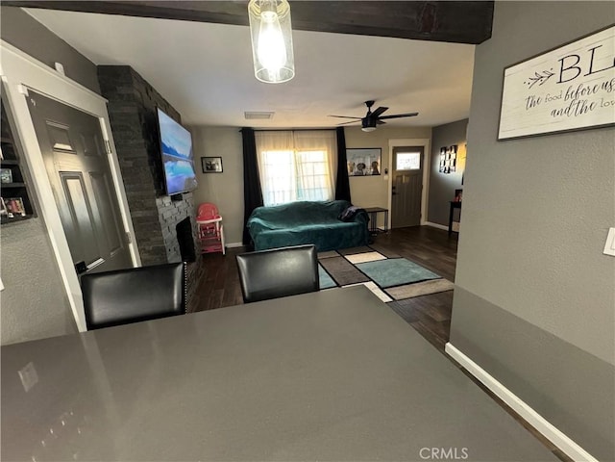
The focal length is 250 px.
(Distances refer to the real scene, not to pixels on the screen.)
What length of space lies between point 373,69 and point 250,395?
9.11 ft

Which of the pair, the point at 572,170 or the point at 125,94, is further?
the point at 125,94

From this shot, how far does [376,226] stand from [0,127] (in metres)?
5.59

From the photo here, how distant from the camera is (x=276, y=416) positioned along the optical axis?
622 millimetres

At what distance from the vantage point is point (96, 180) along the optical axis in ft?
6.38

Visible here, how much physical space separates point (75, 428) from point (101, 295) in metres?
0.75

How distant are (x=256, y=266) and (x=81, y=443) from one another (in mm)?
898

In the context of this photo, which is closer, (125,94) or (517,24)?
(517,24)

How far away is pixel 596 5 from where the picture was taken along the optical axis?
40.1 inches

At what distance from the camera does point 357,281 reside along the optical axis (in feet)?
10.7

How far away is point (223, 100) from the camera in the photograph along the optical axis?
3160 mm

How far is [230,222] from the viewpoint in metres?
5.16

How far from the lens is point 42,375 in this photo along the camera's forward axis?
78 centimetres

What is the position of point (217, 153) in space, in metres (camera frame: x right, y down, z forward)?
(-1.73, -1.49, 4.89)

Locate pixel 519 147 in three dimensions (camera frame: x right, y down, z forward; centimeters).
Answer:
(113, -44, 135)

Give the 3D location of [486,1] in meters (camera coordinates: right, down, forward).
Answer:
(0.99, -1.27, 1.41)

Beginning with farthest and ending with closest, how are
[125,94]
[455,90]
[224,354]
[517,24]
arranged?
[455,90]
[125,94]
[517,24]
[224,354]

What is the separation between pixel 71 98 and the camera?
1.70 metres

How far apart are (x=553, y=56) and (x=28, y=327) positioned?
2.78m

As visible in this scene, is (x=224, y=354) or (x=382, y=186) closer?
(x=224, y=354)

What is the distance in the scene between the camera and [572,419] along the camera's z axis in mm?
1239

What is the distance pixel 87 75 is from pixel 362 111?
3356mm

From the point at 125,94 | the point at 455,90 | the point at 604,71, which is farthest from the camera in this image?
the point at 455,90
